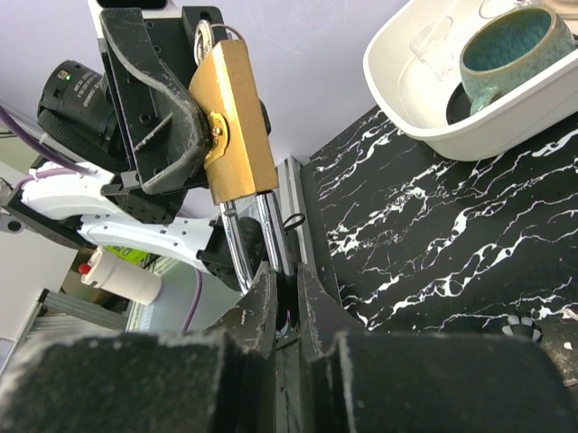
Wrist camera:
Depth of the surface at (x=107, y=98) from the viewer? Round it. 0.26 m.
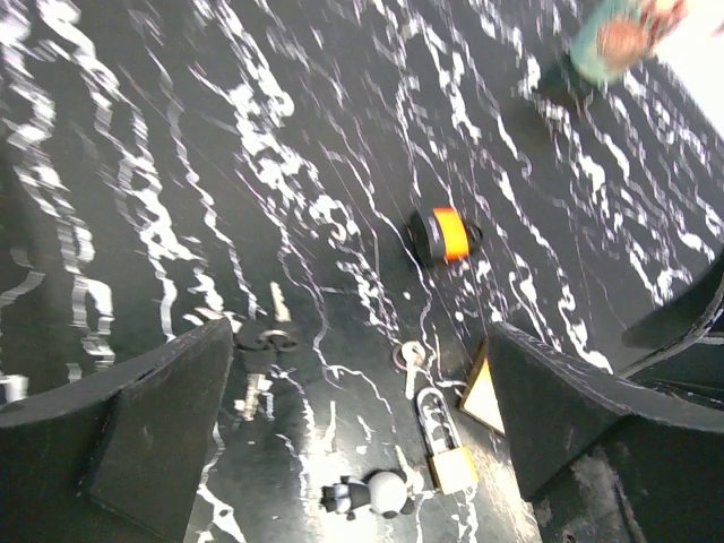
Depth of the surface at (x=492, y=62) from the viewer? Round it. 0.51 m.
